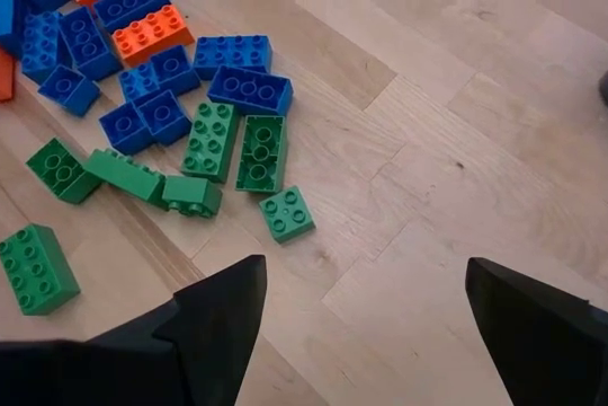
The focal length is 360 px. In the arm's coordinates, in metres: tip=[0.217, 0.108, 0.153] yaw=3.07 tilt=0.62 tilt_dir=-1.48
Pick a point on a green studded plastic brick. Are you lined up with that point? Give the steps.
Green studded plastic brick: pixel (43, 281)
Going straight down, the gripper lands at: (376, 286)
Offset right in the image ≈ -0.246 m
Offset up in the image ≈ 0.002 m
Image right, in the arm's axes = (cos(yaw), sin(yaw)) = (cos(3.07), sin(3.07)) = (-0.997, 0.072)
Image up, in the arm's axes = (-sin(yaw), cos(yaw)) = (-0.072, -0.997)
Move = offset right × image right + offset up × image up = -0.246 × (-0.997, 0.072) + 0.002 × (-0.072, -0.997) = (0.245, -0.020) m
Target = tip + move = (0.217, 0.108) + (0.245, -0.020) = (0.462, 0.088) m
Length of the move = √(0.245² + (-0.020)²) = 0.246 m
Lined up (within 0.02 m)? 0.246 ≥ 0.02, so no
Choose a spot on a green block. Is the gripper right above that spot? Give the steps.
Green block: pixel (285, 210)
Going straight down, the gripper lands at: (376, 286)
Offset right in the image ≈ -0.066 m
Offset up in the image ≈ 0.055 m
Image right, in the arm's axes = (cos(yaw), sin(yaw)) = (cos(3.07), sin(3.07)) = (-0.997, 0.072)
Image up, in the arm's axes = (-sin(yaw), cos(yaw)) = (-0.072, -0.997)
Move = offset right × image right + offset up × image up = -0.066 × (-0.997, 0.072) + 0.055 × (-0.072, -0.997) = (0.062, -0.060) m
Target = tip + move = (0.217, 0.108) + (0.062, -0.060) = (0.279, 0.048) m
Length of the move = √(0.062² + (-0.060)²) = 0.086 m
Lined up (within 0.02 m)? 0.086 ≥ 0.02, so no
